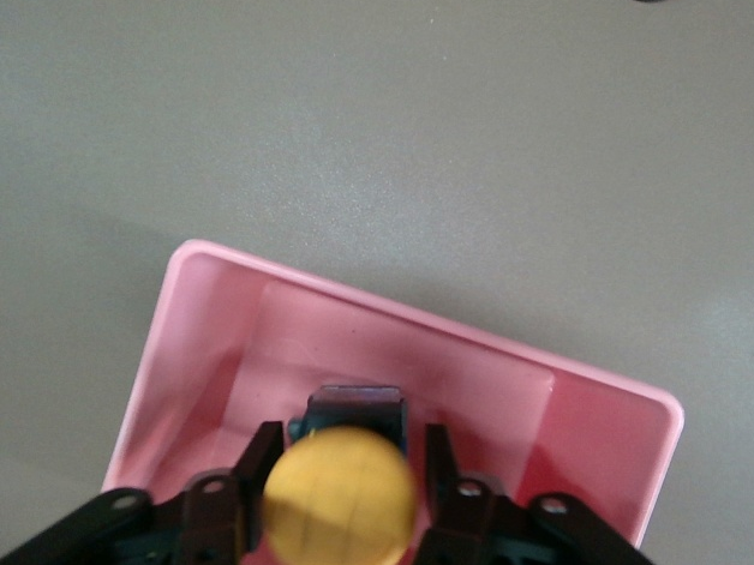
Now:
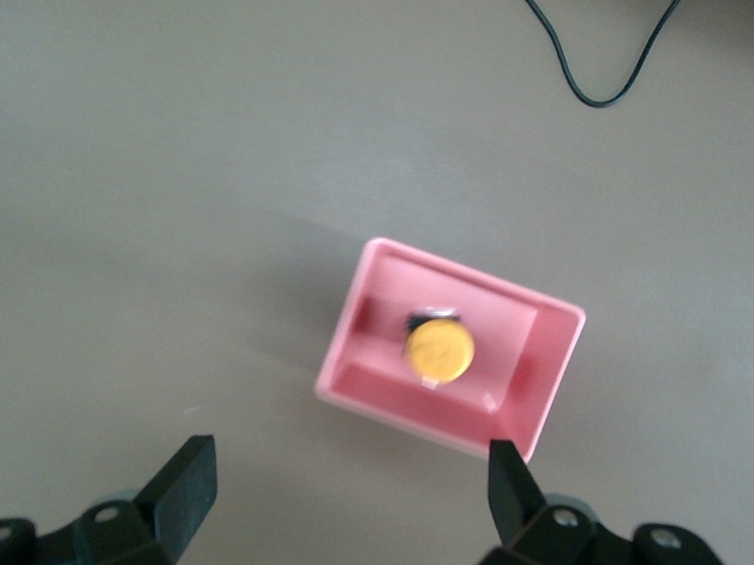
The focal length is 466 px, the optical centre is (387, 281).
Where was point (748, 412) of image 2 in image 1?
out of view
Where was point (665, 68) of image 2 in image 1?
out of view
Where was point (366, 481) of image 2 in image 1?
out of view
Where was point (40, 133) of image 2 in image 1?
out of view
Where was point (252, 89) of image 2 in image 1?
out of view
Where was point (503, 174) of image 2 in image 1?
[483, 129]
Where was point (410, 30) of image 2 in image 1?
out of view
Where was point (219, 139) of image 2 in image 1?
out of view
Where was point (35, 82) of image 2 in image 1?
out of view
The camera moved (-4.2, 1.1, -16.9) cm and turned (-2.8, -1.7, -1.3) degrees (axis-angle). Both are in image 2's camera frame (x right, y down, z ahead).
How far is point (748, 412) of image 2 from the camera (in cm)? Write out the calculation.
In image 1: out of view, so can't triangulate
Depth: about 36.4 cm
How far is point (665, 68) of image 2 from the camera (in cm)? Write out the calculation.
In image 1: out of view, so can't triangulate
Depth: about 34.5 cm
